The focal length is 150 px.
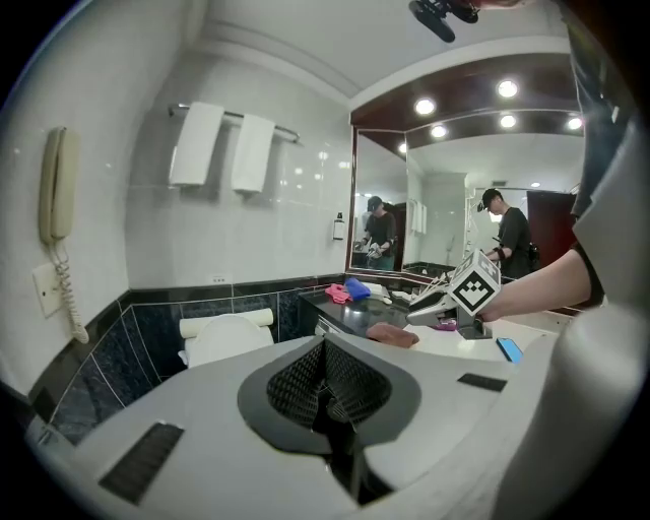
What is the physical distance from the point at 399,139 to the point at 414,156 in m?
0.169

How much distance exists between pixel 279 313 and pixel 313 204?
0.628 meters

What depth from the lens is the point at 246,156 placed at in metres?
0.505

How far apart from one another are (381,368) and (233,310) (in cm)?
75.9

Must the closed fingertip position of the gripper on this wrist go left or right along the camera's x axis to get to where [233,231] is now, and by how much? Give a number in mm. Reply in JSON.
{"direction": "left", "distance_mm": 395}

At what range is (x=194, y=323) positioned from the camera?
50.1 cm

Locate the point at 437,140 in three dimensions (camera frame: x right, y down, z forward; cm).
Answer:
(81.6, -84.2, 77.9)

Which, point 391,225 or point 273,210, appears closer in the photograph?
point 273,210

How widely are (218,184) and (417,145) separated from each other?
1.248 metres

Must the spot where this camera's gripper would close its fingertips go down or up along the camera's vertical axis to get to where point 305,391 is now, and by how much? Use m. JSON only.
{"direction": "down", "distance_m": 0.029}

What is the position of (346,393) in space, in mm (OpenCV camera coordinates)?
(15, 83, 76)

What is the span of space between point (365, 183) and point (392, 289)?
0.761 metres

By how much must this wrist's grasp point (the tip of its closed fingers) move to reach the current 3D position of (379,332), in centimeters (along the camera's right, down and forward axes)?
(18.1, 19.5, 35.7)

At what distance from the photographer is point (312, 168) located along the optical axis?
784 millimetres

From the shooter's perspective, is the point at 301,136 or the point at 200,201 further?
the point at 301,136

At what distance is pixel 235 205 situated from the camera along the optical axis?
0.590 m

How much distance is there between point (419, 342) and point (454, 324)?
20.6 centimetres

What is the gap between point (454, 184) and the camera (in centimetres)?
88.8

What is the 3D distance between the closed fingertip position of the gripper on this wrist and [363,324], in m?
0.528

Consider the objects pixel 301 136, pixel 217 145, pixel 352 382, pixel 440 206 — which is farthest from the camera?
pixel 440 206

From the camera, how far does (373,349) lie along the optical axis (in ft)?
0.270

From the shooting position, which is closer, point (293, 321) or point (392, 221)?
point (293, 321)

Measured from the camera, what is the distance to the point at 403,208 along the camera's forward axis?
3.164 ft

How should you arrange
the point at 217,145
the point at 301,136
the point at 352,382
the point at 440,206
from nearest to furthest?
the point at 352,382, the point at 217,145, the point at 301,136, the point at 440,206

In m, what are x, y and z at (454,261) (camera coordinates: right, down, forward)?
(1.033, 0.024, 0.988)

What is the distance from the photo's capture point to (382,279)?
1001 millimetres

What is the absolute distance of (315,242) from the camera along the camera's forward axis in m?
0.870
